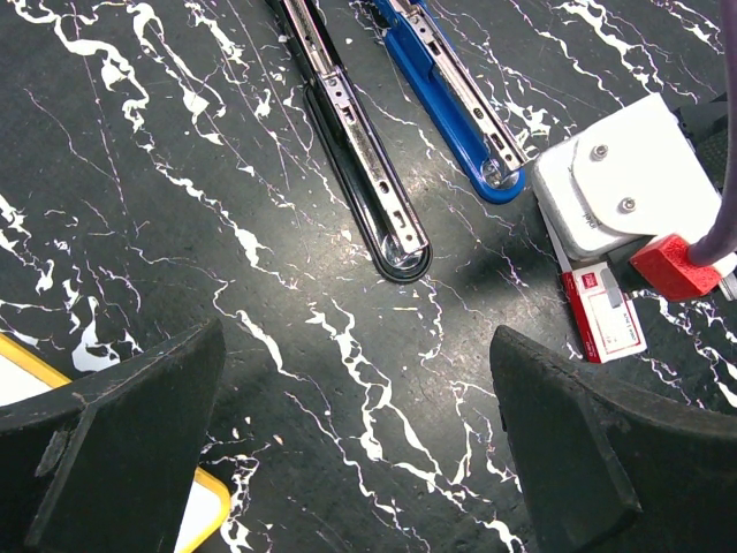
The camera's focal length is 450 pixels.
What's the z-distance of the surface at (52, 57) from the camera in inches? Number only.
12.4
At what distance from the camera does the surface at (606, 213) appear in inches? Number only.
5.8
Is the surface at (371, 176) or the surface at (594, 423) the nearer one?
surface at (594, 423)
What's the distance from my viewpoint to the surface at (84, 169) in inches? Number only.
12.2
